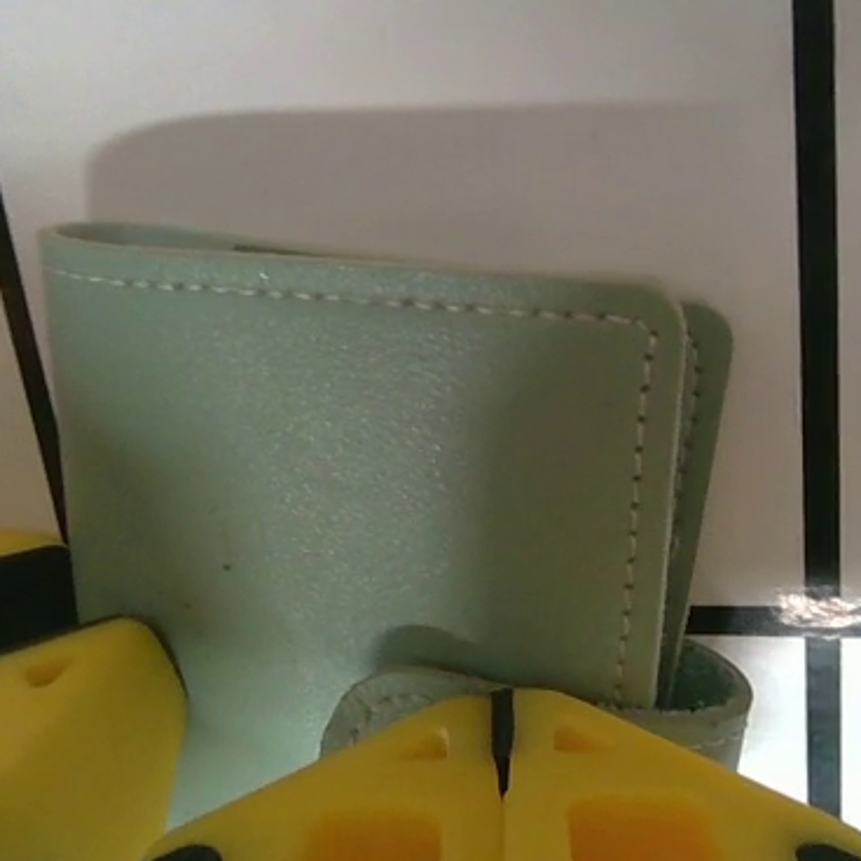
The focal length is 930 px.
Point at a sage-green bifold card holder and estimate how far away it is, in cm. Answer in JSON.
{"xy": [352, 469], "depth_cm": 9.6}
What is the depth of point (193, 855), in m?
0.06
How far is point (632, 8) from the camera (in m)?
0.09
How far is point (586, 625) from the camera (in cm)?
9.3
